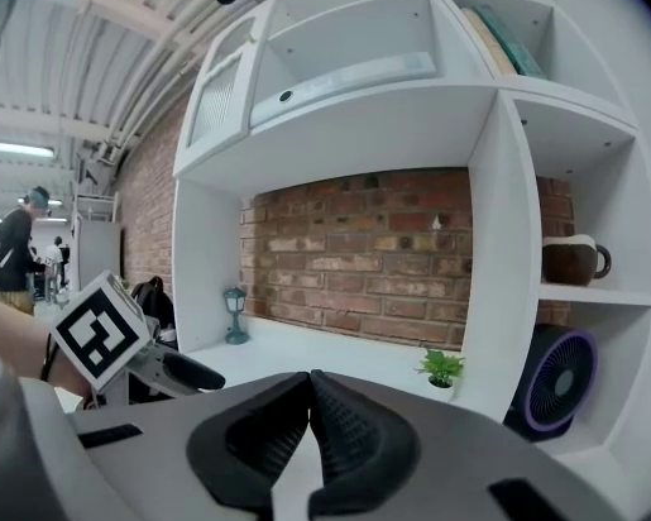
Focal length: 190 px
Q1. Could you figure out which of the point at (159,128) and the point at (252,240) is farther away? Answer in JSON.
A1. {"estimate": "point at (159,128)"}

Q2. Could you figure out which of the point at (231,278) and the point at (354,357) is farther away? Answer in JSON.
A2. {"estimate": "point at (231,278)"}

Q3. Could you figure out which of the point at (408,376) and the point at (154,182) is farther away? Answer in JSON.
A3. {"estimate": "point at (154,182)"}

